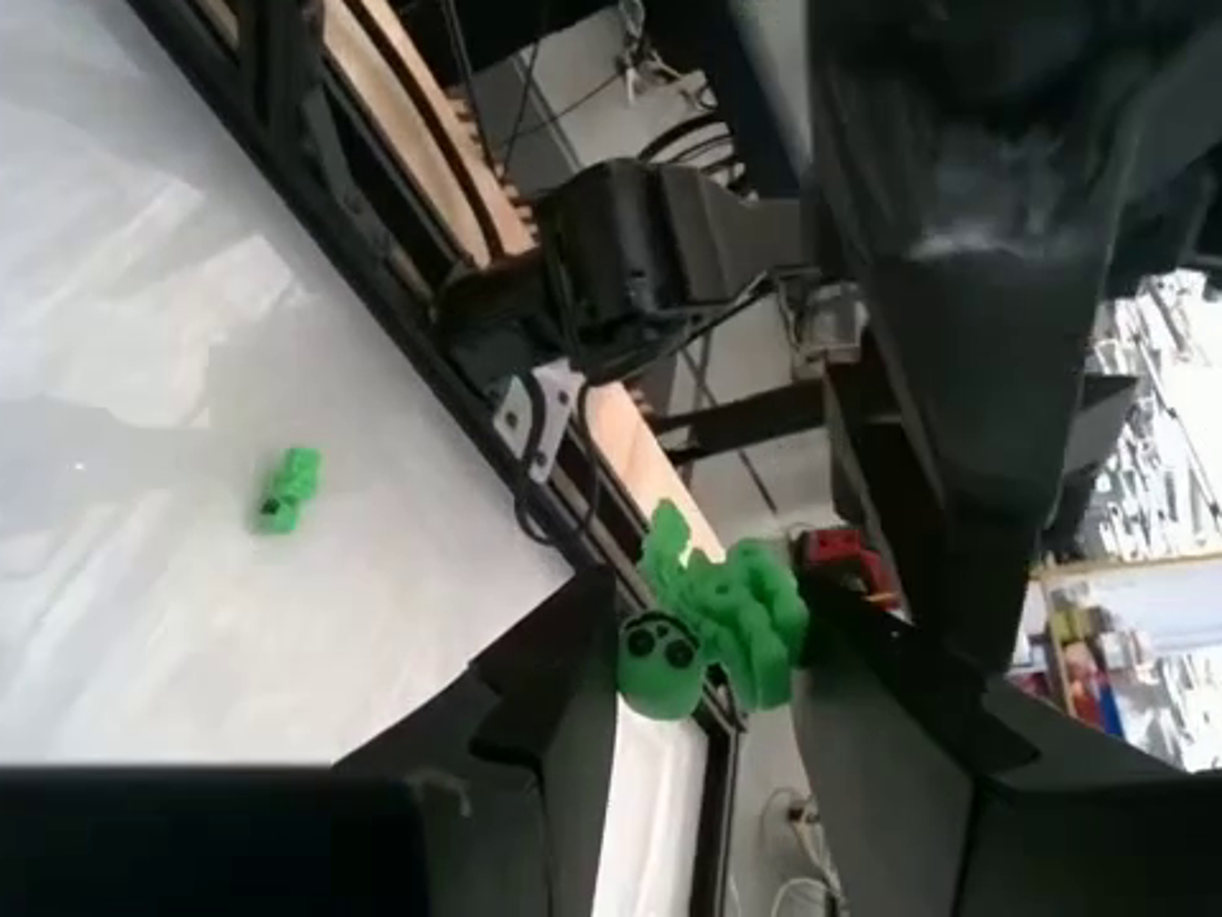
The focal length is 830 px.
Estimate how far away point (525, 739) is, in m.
0.062
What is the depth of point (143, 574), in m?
0.272
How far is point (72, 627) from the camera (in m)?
0.248
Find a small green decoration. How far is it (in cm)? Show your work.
Pixel: (291, 487)
Edge pixels: (267, 530), (314, 449)
Size in pixels = √((314 − 267)² + (530 − 449)²) = 94 px
Real size ≈ 3.7 cm
Distance = focal length × real size / size in pixels = 830 × 3.7 / 94 = 32.7 cm
